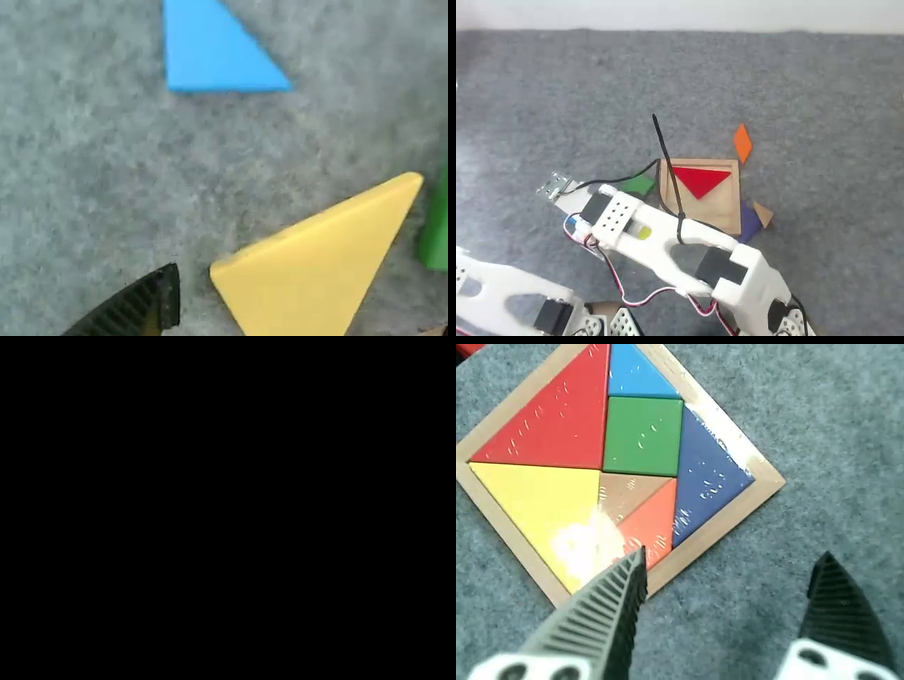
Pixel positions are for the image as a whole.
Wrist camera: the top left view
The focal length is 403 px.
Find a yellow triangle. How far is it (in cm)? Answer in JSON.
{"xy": [318, 297], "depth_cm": 14.1}
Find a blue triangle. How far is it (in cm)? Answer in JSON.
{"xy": [210, 50], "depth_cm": 11.3}
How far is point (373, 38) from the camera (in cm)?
12.1
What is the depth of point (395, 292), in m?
0.15
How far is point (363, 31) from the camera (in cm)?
12.0
